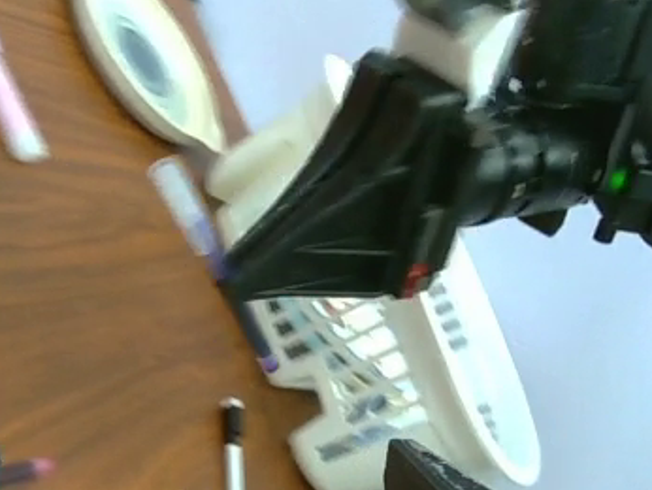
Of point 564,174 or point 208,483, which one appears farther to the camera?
point 208,483

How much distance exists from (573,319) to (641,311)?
68 millimetres

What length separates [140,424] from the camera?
446mm

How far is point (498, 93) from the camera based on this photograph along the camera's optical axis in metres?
0.387

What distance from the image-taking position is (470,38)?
324 millimetres

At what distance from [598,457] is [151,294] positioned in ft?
1.914

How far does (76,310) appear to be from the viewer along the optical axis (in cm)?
44.2

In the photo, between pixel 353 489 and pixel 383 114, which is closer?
pixel 383 114

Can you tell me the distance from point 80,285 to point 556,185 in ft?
0.936

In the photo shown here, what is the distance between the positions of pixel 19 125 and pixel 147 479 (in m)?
0.238

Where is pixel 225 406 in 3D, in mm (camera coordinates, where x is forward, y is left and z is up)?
(541, 76, -121)

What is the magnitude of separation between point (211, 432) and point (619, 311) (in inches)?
20.75

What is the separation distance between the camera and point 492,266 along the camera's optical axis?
0.895m

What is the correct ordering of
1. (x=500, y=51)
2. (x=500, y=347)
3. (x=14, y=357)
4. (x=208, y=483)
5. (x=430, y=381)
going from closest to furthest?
(x=500, y=51) → (x=14, y=357) → (x=208, y=483) → (x=430, y=381) → (x=500, y=347)

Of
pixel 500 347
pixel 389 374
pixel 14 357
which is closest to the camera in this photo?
pixel 14 357

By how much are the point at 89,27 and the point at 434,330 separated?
370mm

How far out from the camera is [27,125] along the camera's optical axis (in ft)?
1.525

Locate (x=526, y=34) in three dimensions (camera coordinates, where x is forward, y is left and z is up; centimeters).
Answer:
(37.8, -9.4, 9.9)

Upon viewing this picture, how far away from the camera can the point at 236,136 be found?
2.838ft

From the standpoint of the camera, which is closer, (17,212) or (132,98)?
(17,212)

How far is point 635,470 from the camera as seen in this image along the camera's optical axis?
846 millimetres

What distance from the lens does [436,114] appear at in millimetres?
318

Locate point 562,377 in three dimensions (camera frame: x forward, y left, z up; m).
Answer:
(0.871, -0.269, -0.154)
